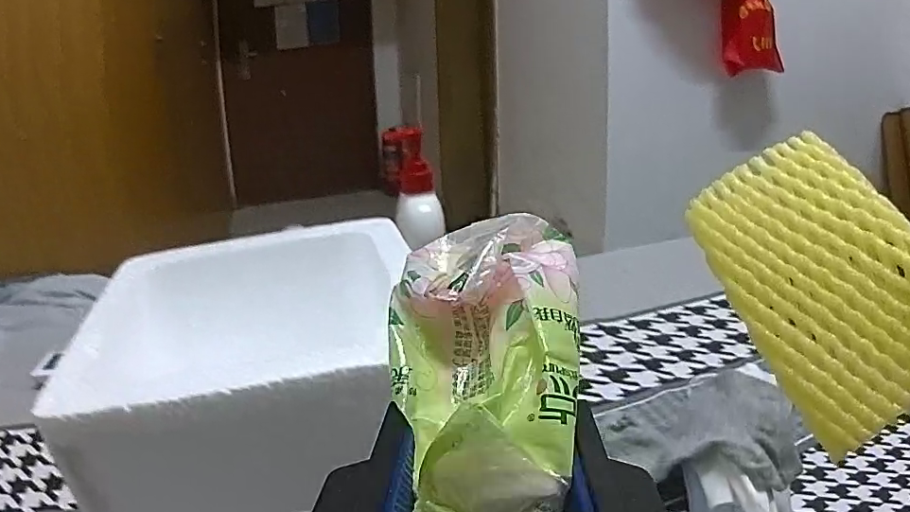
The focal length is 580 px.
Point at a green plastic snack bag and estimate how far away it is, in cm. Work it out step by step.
Position in the image: (483, 332)
Opposite edges: (396, 404), (575, 400)
Apparent size = sqrt((575 - 396)**2 + (404 - 400)**2) = 179 px
Physical size ~ 3.6 cm
Distance = focal length * physical size / apparent size = 580 * 3.6 / 179 = 11.7 cm
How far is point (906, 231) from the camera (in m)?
0.162
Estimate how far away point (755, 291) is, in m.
0.189
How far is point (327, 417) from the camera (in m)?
0.200
